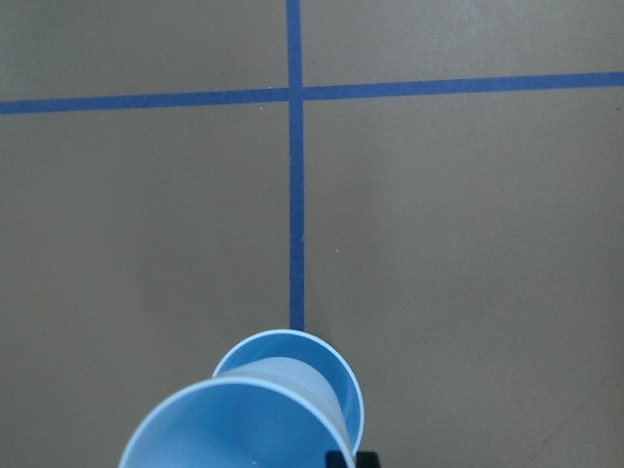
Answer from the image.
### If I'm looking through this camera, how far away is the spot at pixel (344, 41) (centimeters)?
Approximately 31.9 centimeters.

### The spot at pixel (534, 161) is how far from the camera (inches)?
Approximately 11.8 inches.

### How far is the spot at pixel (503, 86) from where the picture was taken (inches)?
Approximately 12.1 inches.

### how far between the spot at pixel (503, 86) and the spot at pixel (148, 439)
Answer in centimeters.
Approximately 29.6 centimeters.

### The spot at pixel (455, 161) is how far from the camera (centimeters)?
Approximately 30.4 centimeters.

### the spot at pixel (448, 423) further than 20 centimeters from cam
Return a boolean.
True

